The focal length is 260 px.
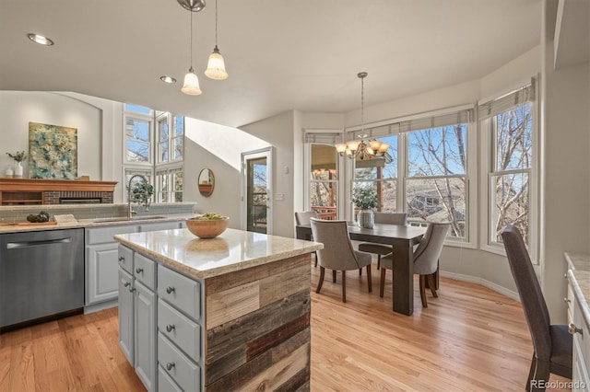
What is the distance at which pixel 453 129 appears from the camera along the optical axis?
3758 millimetres

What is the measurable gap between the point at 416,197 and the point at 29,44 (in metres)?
5.00

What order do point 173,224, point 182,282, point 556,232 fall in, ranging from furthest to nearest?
point 173,224 → point 556,232 → point 182,282

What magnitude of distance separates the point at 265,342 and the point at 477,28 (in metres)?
3.11

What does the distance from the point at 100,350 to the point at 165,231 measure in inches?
39.5

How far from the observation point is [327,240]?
2918 mm

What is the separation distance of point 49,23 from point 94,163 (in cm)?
665

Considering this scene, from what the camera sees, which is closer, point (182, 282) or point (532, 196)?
point (182, 282)

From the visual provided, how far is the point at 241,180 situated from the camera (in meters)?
5.84

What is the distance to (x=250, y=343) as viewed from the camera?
121 cm

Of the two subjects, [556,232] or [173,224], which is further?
[173,224]

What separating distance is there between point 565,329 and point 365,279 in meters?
2.35

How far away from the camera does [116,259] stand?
2738mm

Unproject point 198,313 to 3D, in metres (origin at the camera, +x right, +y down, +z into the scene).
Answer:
(-0.40, 0.48, 1.08)

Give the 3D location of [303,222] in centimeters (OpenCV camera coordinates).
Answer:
(13, 40, 398)

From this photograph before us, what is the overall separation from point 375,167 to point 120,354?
4087 millimetres

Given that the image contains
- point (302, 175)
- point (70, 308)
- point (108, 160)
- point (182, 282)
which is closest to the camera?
point (182, 282)

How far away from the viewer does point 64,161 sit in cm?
708

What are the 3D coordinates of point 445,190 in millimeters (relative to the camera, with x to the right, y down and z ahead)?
(2189, -74, 3824)

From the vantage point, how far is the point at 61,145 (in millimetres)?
7102

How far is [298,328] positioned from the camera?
1441 millimetres

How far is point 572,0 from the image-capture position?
4.34 ft

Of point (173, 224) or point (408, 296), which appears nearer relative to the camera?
point (408, 296)
